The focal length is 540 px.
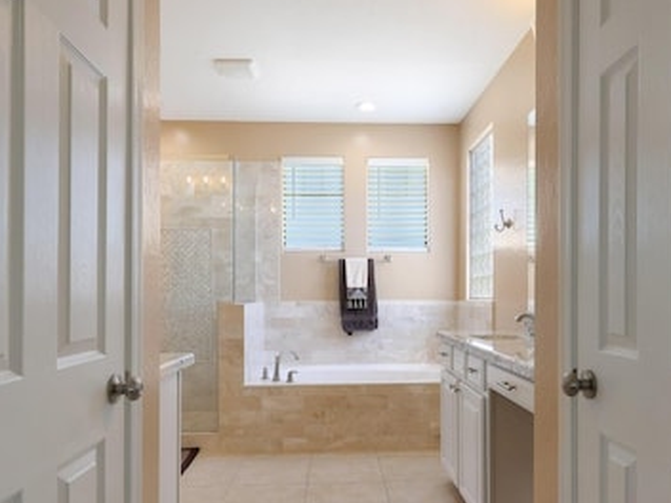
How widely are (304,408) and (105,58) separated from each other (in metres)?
3.03

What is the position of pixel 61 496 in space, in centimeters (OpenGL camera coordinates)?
(-47, -43, -92)

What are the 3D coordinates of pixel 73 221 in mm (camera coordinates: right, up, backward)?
(-465, 48, -996)

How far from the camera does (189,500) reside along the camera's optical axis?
9.50 ft

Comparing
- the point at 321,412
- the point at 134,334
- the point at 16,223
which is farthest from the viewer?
the point at 321,412

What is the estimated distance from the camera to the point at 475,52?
132 inches

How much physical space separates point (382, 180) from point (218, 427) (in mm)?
2475

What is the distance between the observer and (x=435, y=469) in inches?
129

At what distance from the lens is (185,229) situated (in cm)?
464

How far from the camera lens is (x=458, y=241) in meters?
4.70

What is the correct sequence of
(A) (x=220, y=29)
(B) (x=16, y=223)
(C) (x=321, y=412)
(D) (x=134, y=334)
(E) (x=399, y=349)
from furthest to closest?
1. (E) (x=399, y=349)
2. (C) (x=321, y=412)
3. (A) (x=220, y=29)
4. (D) (x=134, y=334)
5. (B) (x=16, y=223)

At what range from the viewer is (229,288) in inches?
182

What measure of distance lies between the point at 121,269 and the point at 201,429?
3239 mm

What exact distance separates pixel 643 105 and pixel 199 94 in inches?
143

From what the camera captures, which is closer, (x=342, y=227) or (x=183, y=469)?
(x=183, y=469)

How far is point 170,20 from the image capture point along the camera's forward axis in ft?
10.1

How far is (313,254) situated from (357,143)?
40.8 inches

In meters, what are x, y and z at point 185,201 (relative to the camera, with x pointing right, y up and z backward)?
(-1.25, 0.41, -4.68)

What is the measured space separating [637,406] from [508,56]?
2910 mm

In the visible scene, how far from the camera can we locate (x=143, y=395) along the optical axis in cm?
138

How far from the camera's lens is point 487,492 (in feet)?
7.03

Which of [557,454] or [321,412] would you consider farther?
[321,412]

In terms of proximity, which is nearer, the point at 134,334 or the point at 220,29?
the point at 134,334
